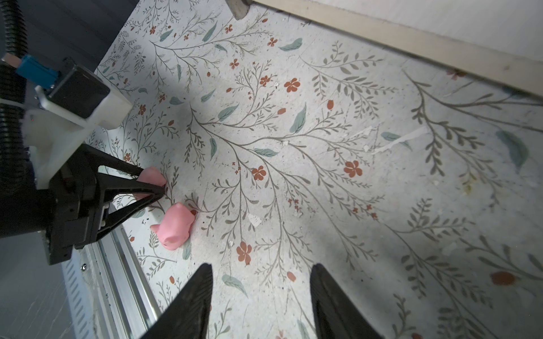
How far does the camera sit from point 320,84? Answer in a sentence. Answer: The distance between the lens and point 320,84 is 0.193 metres.
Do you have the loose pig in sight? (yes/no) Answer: yes
